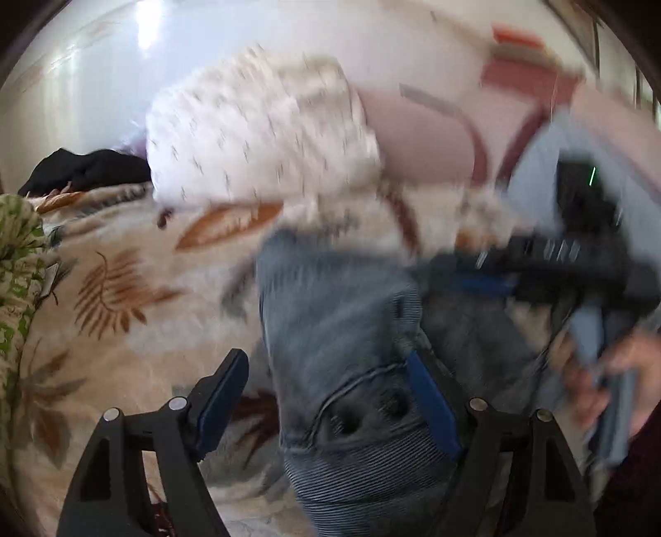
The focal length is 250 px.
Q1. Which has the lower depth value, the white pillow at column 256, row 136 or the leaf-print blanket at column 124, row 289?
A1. the leaf-print blanket

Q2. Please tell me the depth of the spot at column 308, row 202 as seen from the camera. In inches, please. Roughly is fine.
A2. 14 in

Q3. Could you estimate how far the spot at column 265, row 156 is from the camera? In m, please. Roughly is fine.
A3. 0.32 m

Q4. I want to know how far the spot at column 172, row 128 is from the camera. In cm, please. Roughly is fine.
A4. 29 cm

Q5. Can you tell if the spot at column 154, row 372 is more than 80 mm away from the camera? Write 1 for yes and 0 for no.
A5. 1

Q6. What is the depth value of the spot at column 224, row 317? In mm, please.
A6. 216 mm

